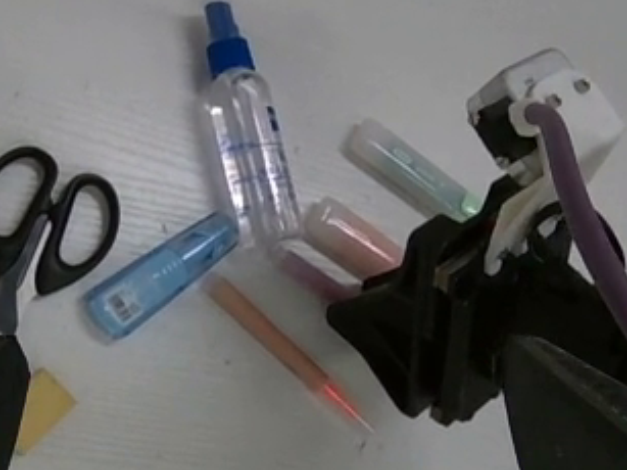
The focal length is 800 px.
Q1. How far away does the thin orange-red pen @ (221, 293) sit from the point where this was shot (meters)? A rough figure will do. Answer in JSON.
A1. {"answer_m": 0.39}

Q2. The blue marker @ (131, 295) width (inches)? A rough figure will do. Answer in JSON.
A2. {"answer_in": 1}

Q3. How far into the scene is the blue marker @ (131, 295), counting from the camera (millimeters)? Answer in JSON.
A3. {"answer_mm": 365}

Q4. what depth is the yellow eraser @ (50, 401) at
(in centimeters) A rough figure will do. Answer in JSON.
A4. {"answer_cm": 34}

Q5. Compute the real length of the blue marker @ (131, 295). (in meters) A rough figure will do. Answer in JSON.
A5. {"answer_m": 0.08}

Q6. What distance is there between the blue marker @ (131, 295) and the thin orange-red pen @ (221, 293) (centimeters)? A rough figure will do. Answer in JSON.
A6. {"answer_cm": 5}

